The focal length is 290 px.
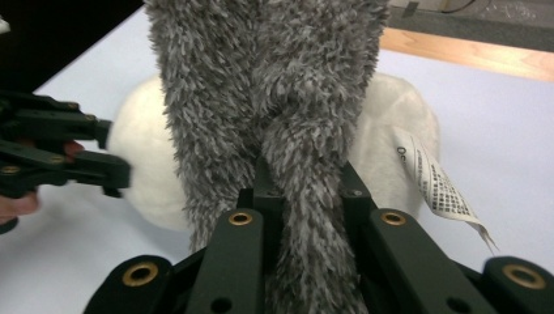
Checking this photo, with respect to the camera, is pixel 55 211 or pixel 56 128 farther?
pixel 55 211

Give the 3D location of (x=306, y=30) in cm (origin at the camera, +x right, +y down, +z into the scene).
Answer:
(0.8, -3.5, 8.0)

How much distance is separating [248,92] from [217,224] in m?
0.044

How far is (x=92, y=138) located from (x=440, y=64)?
339 mm

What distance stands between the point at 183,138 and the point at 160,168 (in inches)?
4.03

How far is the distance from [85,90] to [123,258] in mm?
272

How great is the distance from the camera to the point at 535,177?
0.706ft

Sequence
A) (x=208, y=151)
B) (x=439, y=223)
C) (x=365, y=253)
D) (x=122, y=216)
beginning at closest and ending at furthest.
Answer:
(x=365, y=253)
(x=208, y=151)
(x=439, y=223)
(x=122, y=216)

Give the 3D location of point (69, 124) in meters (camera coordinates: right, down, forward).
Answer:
(-0.158, -0.024, 0.215)

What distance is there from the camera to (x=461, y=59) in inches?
12.57

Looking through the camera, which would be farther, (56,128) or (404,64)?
(404,64)

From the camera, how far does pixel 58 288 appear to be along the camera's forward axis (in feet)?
0.808

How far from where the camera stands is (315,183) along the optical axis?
7.6 centimetres

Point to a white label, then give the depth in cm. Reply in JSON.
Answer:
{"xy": [438, 187], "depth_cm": 9.9}

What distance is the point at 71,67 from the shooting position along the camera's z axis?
442 millimetres

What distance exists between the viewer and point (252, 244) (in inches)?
2.44

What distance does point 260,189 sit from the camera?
0.080m

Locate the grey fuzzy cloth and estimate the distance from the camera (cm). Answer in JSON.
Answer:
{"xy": [261, 84], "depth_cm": 8.5}

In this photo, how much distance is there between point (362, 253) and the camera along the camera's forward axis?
0.240 ft
